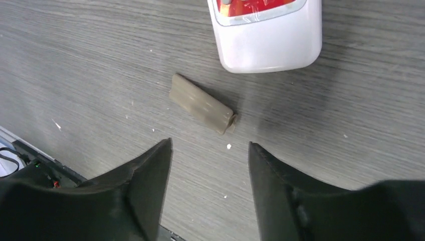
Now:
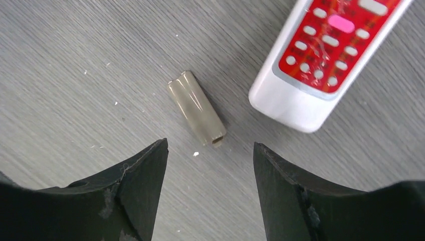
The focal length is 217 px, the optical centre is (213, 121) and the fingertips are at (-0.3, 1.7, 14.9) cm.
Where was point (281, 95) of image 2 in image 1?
[246, 41]
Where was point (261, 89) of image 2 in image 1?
[225, 48]
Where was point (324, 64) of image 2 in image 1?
out of view
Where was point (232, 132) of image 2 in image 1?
[243, 109]
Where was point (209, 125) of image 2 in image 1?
[214, 112]
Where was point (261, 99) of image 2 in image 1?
[233, 58]
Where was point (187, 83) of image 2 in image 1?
[178, 85]
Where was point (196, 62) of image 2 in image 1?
[175, 62]
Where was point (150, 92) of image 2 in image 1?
[164, 108]
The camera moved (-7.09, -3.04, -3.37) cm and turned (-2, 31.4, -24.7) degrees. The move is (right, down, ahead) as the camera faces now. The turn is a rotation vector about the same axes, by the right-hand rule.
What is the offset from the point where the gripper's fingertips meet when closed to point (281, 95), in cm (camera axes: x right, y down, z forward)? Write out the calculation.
In image 1: (246, 41)
Lens distortion: small
Without the rotation = (246, 41) rotated by (2, -31.4, 24.7) degrees = (161, 26)
Shift in x = 161 − 281 = -120 px
Pixels from centre = 161 − 213 = -52 px
Depth = (focal length × move right − pixels from centre × move ahead) / shift = (217 × (-7.09) − (-52) × (-3.37)) / (-120) = (-1538.53 − 175.24) / (-120) = -1713.77 / (-120) = 14.3 cm
Right of the camera = (x − centre x) × depth / focal length = (281 − 213) × 14.3 / 217 = 4.5 cm
Down from the camera = (y − centre y) × depth / focal length = (95 − 121) × 14.3 / 217 = -1.7 cm
From the fingertips = (right, down, depth) − fingertips = (4.5, -1.7, 14.3) − (-0.3, 1.7, 14.9) = (4.8, -3.4, -0.6) cm
Between the fingers? no
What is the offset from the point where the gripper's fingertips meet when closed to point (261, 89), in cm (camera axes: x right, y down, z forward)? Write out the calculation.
In image 1: (225, 48)
Lens distortion: small
Without the rotation = (225, 48) rotated by (2, -31.4, 24.7) degrees = (137, 18)
Shift in x = 137 − 261 = -124 px
Pixels from centre = 137 − 213 = -76 px
Depth = (focal length × move right − pixels from centre × move ahead) / shift = (217 × (-7.09) − (-76) × (-3.37)) / (-124) = (-1538.53 − 256.12) / (-124) = -1794.65 / (-124) = 14.5 cm
Right of the camera = (x − centre x) × depth / focal length = (261 − 213) × 14.5 / 217 = 3.2 cm
Down from the camera = (y − centre y) × depth / focal length = (89 − 121) × 14.5 / 217 = -2.1 cm
From the fingertips = (right, down, depth) − fingertips = (3.2, -2.1, 14.5) − (-0.3, 1.7, 14.9) = (3.5, -3.8, -0.4) cm
Between the fingers? no
